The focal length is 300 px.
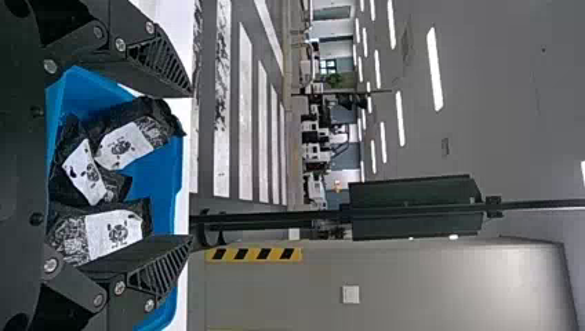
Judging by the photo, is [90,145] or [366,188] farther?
[366,188]

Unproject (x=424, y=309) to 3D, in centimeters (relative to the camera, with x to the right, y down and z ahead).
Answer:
(93.3, 107.0, 218.5)

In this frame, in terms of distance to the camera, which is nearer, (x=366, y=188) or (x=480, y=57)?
(x=366, y=188)

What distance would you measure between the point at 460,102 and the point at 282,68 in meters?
4.100

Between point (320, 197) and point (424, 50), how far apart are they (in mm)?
4310

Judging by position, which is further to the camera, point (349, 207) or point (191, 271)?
point (191, 271)

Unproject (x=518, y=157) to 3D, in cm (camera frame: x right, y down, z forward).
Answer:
(196.4, -5.6, 264.1)

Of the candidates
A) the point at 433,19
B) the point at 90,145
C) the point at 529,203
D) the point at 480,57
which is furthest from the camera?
the point at 433,19

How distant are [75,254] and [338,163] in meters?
7.717

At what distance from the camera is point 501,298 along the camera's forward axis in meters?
2.120

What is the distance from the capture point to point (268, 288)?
7.751 feet

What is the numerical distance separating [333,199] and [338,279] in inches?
221.06

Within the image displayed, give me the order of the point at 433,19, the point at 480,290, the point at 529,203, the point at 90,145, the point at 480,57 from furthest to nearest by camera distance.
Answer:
the point at 433,19, the point at 480,57, the point at 480,290, the point at 529,203, the point at 90,145

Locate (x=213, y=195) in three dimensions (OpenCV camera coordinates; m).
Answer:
(-0.763, 0.282, 2.721)

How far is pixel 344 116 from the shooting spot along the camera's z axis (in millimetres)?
7801

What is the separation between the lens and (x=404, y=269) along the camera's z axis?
7.352ft

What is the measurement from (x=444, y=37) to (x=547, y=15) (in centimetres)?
200.5

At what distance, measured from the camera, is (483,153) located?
3.233 metres

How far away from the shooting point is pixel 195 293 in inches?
88.56

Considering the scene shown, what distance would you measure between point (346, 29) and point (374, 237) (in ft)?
22.897

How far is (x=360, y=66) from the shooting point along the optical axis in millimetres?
7297

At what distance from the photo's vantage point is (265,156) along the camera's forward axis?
483.0 centimetres

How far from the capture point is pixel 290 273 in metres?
2.357
